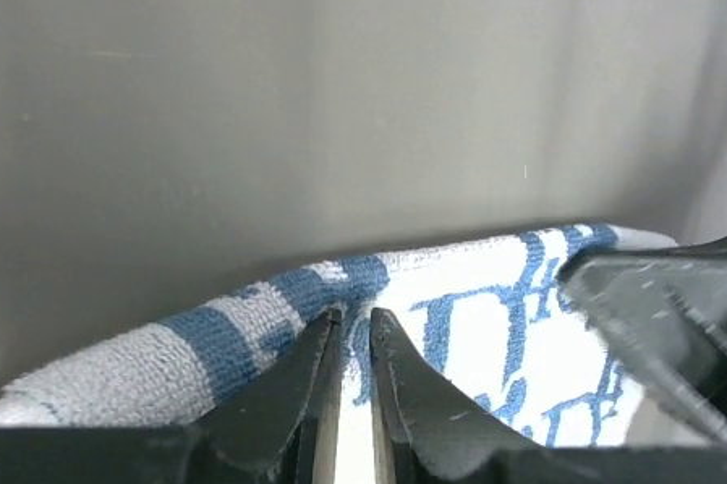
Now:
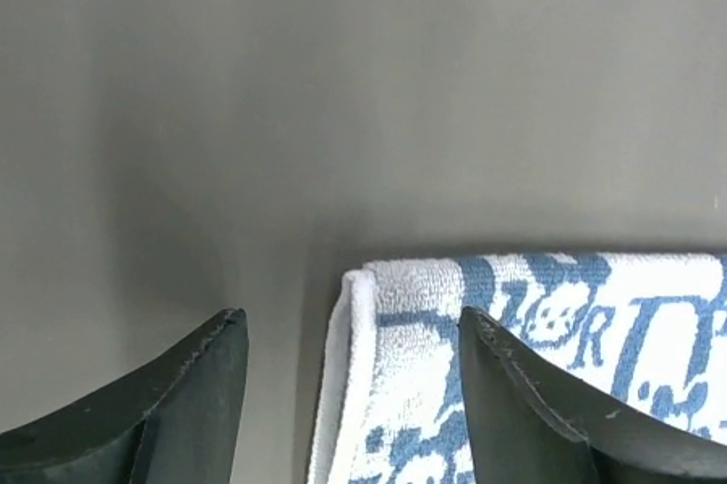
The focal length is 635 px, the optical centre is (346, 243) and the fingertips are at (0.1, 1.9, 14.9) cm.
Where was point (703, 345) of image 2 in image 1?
[517, 339]
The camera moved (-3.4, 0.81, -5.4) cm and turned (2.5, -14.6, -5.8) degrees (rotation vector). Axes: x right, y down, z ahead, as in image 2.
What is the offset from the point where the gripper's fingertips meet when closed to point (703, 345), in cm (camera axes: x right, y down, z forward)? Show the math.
Match in image 1: (517, 339)
Lens distortion: small
Without the rotation = (517, 339) rotated by (-2.5, 14.6, 5.8) degrees = (696, 408)
Shift in y = 408 - 345 = 63 px
Pixels from centre = 408 - 243 = 165 px
Depth = (focal length · move down - pixels from centre · move ahead) / shift = (635 · 0.81 - 165 · (-5.4)) / 63 = (514.35 - (-891)) / 63 = 1405.35 / 63 = 22.3 cm
Right of the camera = (x - centre x) · depth / focal length = (703 - 346) · 22.3 / 635 = 12.5 cm
Down from the camera = (y - centre y) · depth / focal length = (345 - 243) · 22.3 / 635 = 3.6 cm
From the fingertips = (right, down, depth) - fingertips = (12.5, 3.6, 22.3) - (0.1, 1.9, 14.9) = (12.4, 1.7, 7.4) cm
Between the fingers? no
